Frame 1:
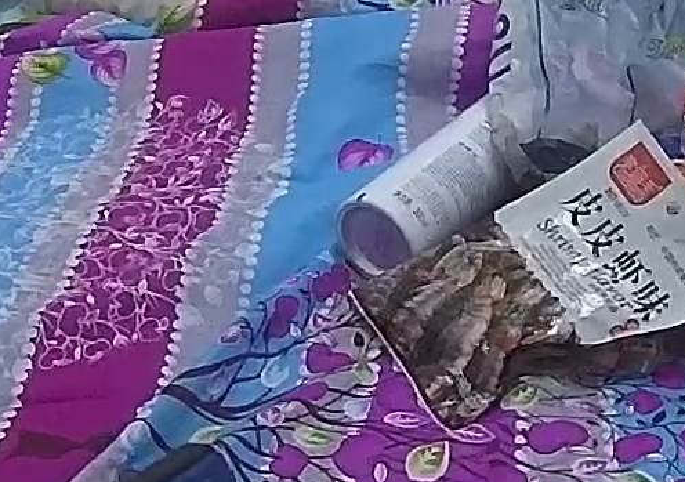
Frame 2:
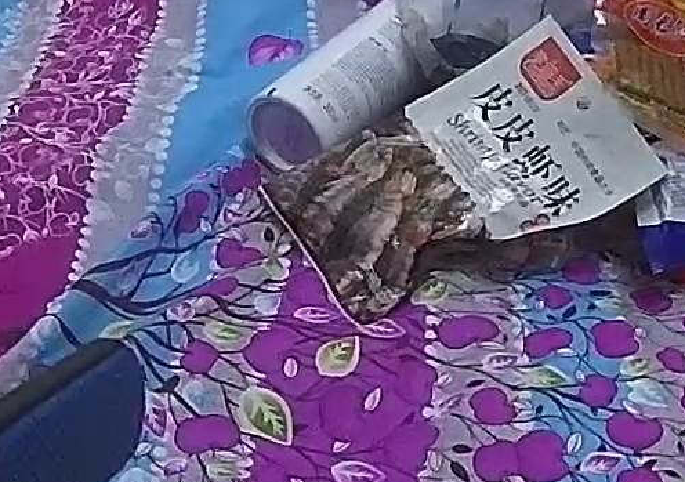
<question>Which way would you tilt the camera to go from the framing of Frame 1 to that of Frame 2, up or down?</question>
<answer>down</answer>
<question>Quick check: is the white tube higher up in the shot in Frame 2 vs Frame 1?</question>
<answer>yes</answer>
